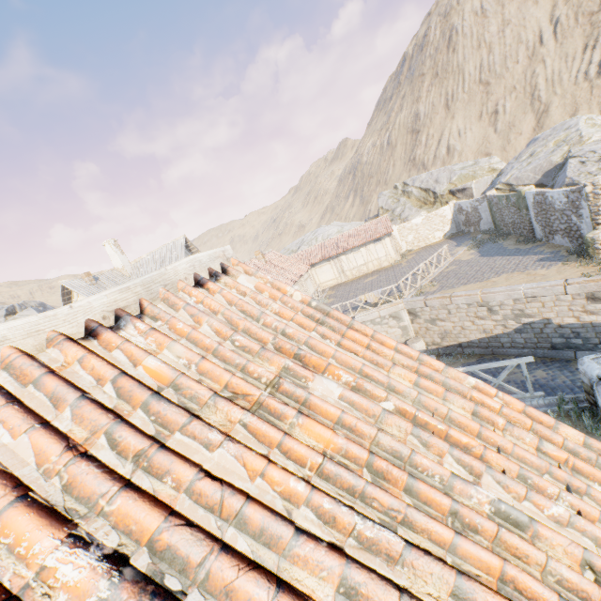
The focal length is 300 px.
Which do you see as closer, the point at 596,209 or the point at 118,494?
the point at 118,494

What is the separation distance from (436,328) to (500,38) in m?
64.7

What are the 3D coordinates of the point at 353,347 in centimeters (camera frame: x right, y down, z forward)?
(42, 37, 238)

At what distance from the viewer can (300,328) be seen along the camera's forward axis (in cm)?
245

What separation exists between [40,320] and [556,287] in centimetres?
1574

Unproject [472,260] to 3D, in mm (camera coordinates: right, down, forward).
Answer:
(11397, -2640, 19875)

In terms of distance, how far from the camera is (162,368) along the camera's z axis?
63.7 inches

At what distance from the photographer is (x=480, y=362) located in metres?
15.0

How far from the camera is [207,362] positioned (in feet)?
5.71

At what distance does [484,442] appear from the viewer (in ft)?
6.58

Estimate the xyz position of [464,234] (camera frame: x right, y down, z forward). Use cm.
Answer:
(1564, -632, 2869)

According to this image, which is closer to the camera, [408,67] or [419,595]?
[419,595]

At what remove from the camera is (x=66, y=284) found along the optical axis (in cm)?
2239

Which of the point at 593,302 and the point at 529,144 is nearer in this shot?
the point at 593,302

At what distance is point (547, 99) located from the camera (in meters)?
40.2

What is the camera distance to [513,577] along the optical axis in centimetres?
127

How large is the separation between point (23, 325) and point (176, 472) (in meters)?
1.11

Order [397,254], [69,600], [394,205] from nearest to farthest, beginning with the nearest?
1. [69,600]
2. [397,254]
3. [394,205]

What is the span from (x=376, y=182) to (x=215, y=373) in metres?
72.6

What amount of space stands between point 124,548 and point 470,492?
5.22ft

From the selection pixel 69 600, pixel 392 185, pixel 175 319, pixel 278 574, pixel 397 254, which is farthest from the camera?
pixel 392 185

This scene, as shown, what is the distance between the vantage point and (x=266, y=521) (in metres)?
1.15

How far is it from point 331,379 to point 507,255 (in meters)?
20.3
